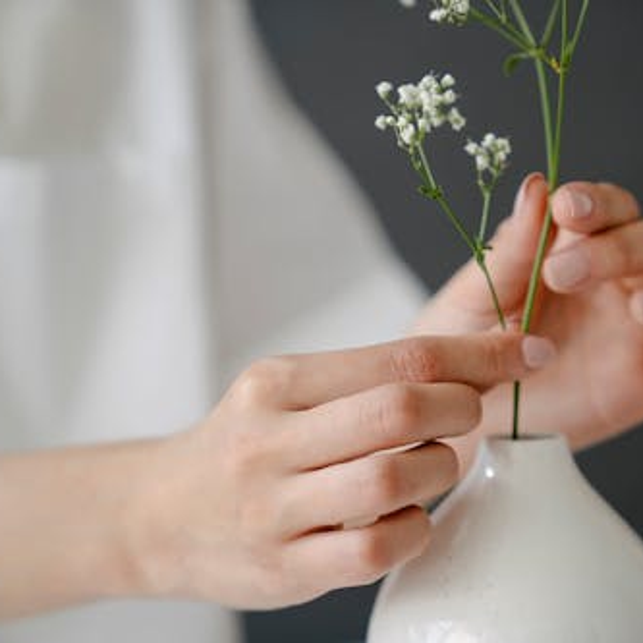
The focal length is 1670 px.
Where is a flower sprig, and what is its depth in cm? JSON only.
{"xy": [412, 136], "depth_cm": 50.2}
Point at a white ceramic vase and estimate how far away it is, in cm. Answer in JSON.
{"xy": [528, 564], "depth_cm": 48.7}
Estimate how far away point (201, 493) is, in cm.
50.8
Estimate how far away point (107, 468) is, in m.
0.566
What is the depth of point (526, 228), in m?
0.579
